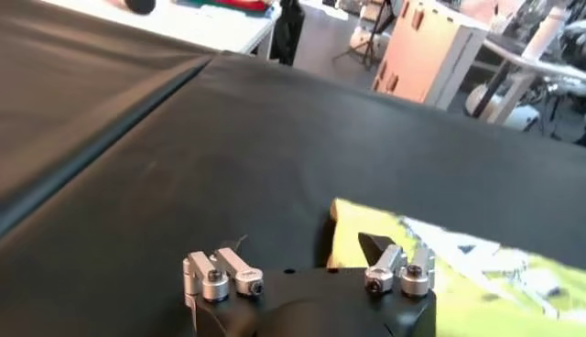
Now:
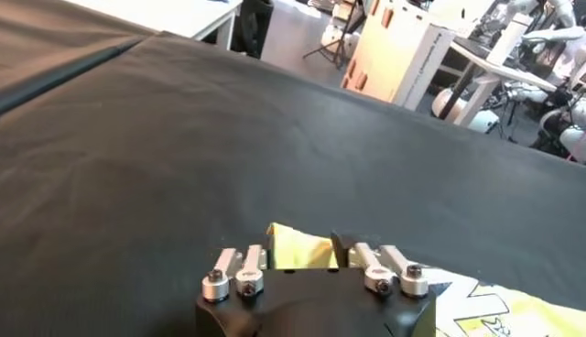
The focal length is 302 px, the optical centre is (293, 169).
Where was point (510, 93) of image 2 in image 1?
[550, 88]
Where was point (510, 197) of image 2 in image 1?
[537, 186]
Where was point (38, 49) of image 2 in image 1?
[140, 73]
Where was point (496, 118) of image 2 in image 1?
[536, 114]
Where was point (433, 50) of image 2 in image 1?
[464, 50]
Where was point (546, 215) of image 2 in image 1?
[572, 202]
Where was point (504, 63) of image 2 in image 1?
[541, 58]
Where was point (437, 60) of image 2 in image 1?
[469, 59]
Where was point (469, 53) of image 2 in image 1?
[502, 50]
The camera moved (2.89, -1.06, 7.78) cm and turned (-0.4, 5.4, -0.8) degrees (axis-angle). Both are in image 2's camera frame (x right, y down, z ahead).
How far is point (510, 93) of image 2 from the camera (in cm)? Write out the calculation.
Match in image 1: (550, 88)
Lens distortion: small
Without the rotation = (550, 88) rotated by (0.4, -5.4, 0.8) degrees = (506, 95)
Disparity in x = 506 - 510 = -4 px, too small to triangulate
Estimated depth ≈ 195.7 cm
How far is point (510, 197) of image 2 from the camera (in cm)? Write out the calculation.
Match in image 1: (537, 186)
Lens distortion: small
Without the rotation = (537, 186) rotated by (0.4, -5.4, 0.8) degrees = (493, 186)
Disparity in x = 493 - 510 = -17 px
Pixels from centre = 493 - 293 = 200 px
Depth = (focal length × move right - pixels from centre × move ahead) / disparity = (302 × 2.89 - 200 × 7.78) / (-17) = (872.78 - 1556) / (-17) = -683.22 / (-17) = 40.2 cm
